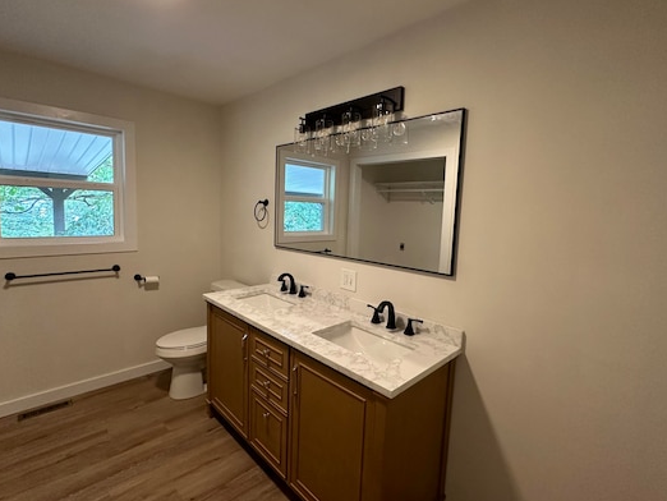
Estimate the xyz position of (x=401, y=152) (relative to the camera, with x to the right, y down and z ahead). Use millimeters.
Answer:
(367, -532, 1755)

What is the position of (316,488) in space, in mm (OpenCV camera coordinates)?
(-82, 1091, 1511)

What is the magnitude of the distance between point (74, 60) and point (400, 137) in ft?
7.46

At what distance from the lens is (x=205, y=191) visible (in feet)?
10.1

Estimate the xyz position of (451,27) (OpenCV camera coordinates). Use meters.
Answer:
(0.55, -1.05, 1.52)

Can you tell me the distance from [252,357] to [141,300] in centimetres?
153

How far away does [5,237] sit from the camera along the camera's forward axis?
7.15 feet

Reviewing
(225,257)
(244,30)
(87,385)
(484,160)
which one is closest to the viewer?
(484,160)

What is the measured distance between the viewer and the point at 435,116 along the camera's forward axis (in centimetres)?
159

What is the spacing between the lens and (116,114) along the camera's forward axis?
2477 millimetres

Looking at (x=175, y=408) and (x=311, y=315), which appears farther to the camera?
(x=175, y=408)

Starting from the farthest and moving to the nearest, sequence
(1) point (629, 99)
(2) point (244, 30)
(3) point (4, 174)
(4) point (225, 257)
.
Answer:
(4) point (225, 257)
(3) point (4, 174)
(2) point (244, 30)
(1) point (629, 99)

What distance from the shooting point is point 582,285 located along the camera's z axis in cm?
124

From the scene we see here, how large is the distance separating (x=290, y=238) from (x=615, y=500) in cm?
208

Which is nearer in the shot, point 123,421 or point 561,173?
point 561,173

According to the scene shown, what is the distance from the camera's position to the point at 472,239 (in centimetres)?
151

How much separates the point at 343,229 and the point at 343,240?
0.24 ft

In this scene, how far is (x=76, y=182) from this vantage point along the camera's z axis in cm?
241

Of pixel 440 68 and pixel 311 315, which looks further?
pixel 311 315

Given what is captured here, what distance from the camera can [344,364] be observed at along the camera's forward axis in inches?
51.9

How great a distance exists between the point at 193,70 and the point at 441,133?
5.93ft

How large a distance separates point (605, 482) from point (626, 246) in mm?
858

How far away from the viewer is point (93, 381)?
259 cm
